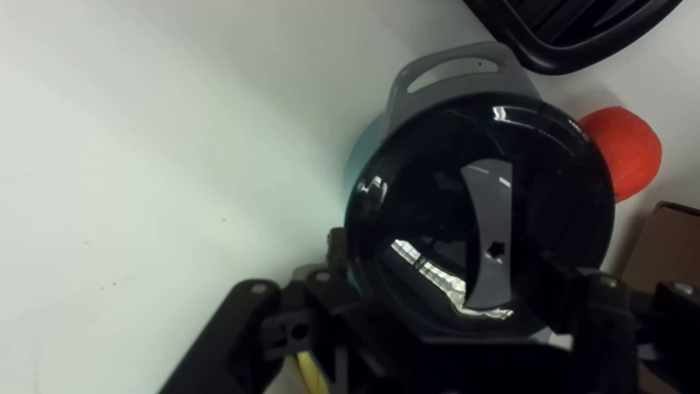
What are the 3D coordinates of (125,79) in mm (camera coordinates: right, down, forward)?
(-123, -65, 219)

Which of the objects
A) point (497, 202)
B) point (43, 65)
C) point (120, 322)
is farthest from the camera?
point (120, 322)

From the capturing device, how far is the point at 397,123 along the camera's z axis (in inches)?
6.30

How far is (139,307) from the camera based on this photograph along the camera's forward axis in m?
0.247

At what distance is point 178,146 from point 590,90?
0.793ft

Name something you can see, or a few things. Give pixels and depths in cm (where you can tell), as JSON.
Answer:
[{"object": "red toy", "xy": [629, 152], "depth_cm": 20.1}, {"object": "pale teal-blue wall", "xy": [363, 150]}]

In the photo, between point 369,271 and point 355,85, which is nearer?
point 369,271

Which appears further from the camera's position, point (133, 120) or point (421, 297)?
point (133, 120)

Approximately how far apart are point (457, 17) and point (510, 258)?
5.49 inches

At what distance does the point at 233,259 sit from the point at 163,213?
4.9 cm

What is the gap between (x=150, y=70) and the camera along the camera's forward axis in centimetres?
21.8

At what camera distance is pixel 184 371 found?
85mm

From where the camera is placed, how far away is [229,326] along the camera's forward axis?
9.9 centimetres

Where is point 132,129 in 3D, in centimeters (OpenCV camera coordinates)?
(-12.2, -3.8, 22.4)

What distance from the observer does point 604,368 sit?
0.077 m

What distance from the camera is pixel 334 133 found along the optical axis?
9.14 inches

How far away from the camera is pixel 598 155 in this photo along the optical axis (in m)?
0.160

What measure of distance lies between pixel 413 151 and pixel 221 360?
4.00 inches
